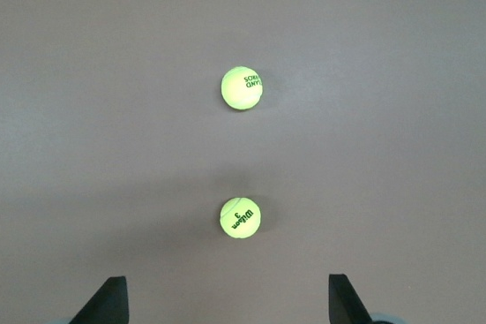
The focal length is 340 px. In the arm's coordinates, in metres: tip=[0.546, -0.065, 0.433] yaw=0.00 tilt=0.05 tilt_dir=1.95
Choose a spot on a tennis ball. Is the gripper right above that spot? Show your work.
Tennis ball: at (240, 217)
Going straight down, the gripper lands at: (246, 172)
Gap right in the image ≈ -0.010 m
Gap up in the image ≈ -0.065 m
Image right, in the arm's axes = (cos(yaw), sin(yaw)) = (cos(0.00), sin(0.00)) = (1.000, 0.000)
Image up, in the arm's axes = (-sin(yaw), cos(yaw)) = (0.000, 1.000)
Move = gap right · image right + gap up · image up = -0.010 · (1.000, 0.000) + (-0.065) · (0.000, 1.000) = (-0.010, -0.065) m
New position = tip + move = (0.546, -0.065) + (-0.010, -0.065) = (0.536, -0.130) m
Length of the move = √((-0.010)² + (-0.065)²) = 0.066 m
Lined up (within 0.02 m)? 0.066 ≥ 0.02, so no
